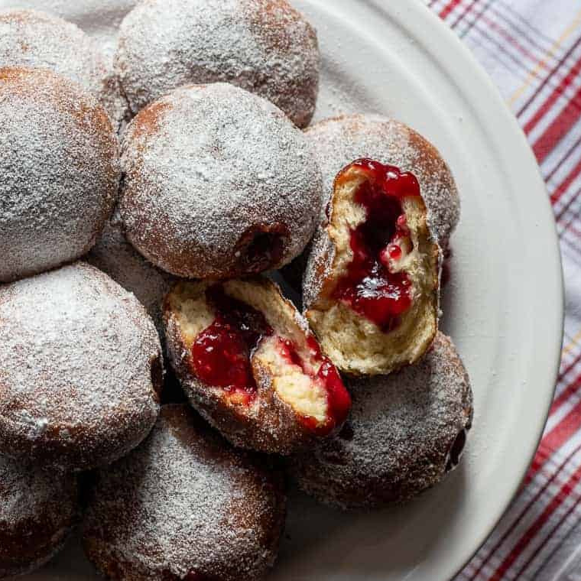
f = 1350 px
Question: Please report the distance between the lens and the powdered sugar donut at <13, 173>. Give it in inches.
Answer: I'd estimate 18.7 in.

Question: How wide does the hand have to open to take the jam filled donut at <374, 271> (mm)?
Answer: Around 49 mm, I'd say.

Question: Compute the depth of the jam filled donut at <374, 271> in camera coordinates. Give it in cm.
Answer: I'd estimate 49.3 cm.

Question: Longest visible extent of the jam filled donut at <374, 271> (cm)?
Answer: close to 7.8 cm

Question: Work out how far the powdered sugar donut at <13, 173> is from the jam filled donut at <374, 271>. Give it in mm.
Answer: It's about 136 mm.

